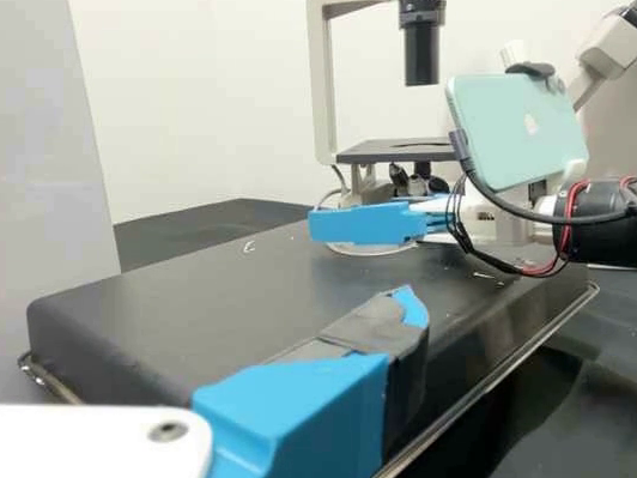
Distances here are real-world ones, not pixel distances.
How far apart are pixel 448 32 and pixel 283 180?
505mm

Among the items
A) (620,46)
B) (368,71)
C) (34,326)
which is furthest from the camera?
(368,71)

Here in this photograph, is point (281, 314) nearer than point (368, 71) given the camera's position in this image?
Yes

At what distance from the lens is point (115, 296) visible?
1.214 ft

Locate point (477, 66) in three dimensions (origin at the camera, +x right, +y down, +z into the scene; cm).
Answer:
(24.3, -26.4, 82.1)

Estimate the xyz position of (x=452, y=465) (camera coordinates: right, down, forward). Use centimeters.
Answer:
(7.9, 13.4, 31.6)

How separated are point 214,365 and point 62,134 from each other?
0.794 ft

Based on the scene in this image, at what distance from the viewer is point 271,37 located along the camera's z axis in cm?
113.2

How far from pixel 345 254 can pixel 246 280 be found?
0.085 meters

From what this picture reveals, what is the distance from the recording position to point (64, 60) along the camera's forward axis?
1.317 feet

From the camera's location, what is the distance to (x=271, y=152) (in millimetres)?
1217

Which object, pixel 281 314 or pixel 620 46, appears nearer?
pixel 281 314

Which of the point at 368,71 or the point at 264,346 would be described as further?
the point at 368,71

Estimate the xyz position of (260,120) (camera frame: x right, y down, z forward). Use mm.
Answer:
(-131, -268, 1213)

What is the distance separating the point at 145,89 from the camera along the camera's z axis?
3.749ft

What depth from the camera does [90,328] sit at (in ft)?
1.053

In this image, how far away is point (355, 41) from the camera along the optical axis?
37.90 inches

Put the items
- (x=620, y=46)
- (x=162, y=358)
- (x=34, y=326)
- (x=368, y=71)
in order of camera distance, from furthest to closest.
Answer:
(x=368, y=71) > (x=620, y=46) > (x=34, y=326) > (x=162, y=358)

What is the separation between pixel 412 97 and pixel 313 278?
623 mm

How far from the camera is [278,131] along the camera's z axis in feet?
3.890

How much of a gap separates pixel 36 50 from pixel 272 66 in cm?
80.5

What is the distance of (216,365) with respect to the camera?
0.263 meters

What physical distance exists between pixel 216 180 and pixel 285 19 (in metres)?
0.410
